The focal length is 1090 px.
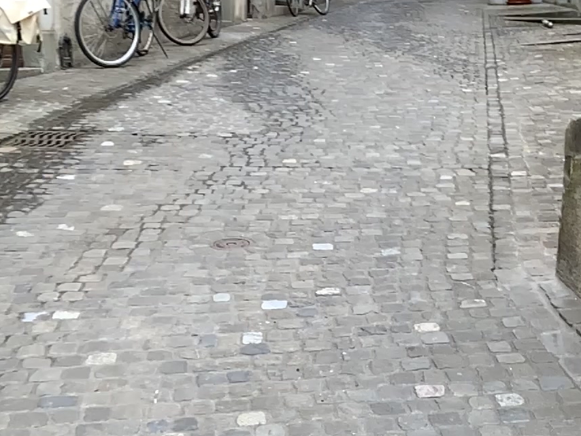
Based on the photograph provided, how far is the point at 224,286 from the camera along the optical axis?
4298 mm

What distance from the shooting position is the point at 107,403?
10.9 feet

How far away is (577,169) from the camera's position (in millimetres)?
3970

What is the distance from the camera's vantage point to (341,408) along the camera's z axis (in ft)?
10.6

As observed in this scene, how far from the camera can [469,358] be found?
3.55 metres
